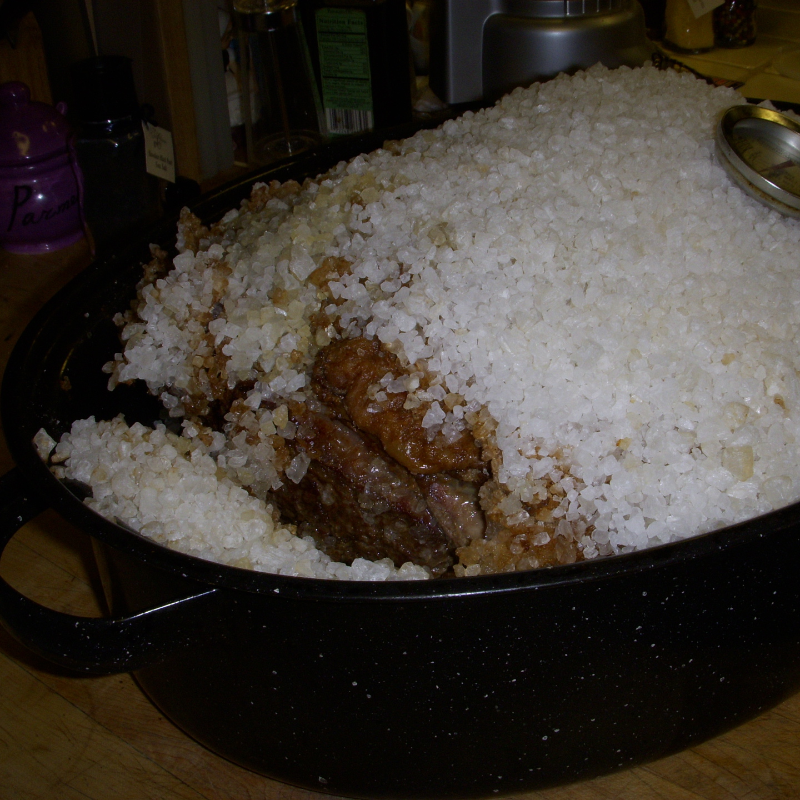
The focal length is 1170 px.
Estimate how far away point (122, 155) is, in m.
0.669
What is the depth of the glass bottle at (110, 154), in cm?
69.1
